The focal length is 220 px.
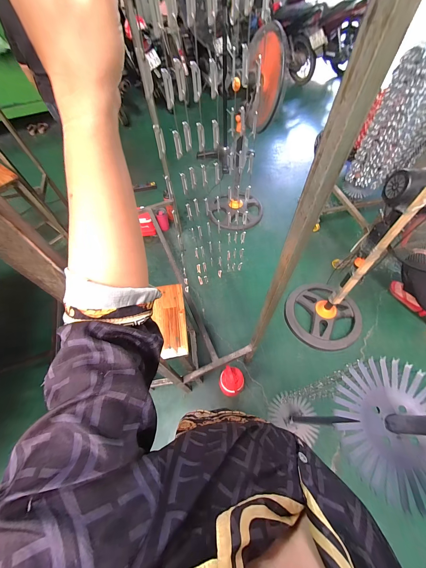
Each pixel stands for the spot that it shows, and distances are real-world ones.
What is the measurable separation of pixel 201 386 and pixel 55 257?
124.7cm

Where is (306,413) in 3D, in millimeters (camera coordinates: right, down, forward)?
(384, 529, 914)

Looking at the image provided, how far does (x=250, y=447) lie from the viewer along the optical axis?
288mm

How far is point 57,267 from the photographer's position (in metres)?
0.229

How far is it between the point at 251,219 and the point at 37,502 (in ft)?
6.746

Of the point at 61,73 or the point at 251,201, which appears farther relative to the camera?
the point at 251,201

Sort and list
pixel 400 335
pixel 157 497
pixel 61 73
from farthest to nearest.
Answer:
1. pixel 400 335
2. pixel 157 497
3. pixel 61 73

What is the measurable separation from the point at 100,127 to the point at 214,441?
338mm

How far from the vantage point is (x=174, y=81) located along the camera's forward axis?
25.7 cm

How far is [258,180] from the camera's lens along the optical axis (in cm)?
243.6

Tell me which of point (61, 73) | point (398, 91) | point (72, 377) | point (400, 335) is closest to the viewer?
point (61, 73)

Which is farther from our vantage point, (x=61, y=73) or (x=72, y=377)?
(x=72, y=377)

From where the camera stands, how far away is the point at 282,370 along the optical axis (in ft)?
4.399

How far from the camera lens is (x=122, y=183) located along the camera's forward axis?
20.5 cm

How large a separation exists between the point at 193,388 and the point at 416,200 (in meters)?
1.308

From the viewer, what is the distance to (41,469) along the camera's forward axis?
0.156 m

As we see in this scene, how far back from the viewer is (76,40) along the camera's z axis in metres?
0.140

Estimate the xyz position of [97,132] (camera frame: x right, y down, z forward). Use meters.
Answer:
(-0.088, -0.116, 0.170)

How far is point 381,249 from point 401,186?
0.266 m

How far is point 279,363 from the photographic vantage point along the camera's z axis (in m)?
1.350

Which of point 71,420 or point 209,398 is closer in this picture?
point 71,420

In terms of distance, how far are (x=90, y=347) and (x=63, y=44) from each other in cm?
22.0

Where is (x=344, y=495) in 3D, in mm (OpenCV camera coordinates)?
(153, 247, 260)
